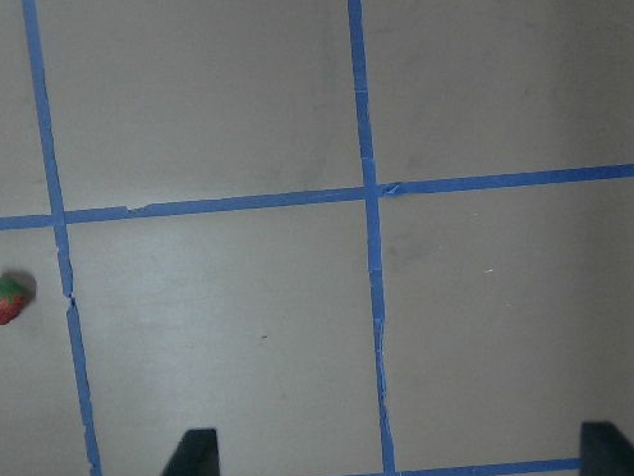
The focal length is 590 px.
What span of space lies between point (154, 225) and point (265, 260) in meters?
0.091

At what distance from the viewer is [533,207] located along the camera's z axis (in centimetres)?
45.2

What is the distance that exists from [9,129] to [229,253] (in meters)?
0.193

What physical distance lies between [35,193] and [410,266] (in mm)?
298

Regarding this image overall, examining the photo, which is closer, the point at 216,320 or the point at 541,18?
the point at 541,18

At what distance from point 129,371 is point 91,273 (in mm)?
85

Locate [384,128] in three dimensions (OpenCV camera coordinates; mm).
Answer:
(51, -84, 450)

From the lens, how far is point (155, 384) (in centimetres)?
48.9

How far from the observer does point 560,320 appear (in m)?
0.463

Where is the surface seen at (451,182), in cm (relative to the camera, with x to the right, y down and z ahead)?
(10.4, -4.3, 45.3)

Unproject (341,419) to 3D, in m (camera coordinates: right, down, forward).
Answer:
(0.020, 0.147, 0.486)

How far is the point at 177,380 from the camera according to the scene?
1.602ft

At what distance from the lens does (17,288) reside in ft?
1.547

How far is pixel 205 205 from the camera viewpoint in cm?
46.7

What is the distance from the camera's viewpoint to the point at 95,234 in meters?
0.475

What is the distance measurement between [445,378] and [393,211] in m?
0.142

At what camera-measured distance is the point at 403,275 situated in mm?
466

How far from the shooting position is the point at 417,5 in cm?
43.5

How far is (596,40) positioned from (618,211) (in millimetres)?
131

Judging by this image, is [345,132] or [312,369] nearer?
[345,132]
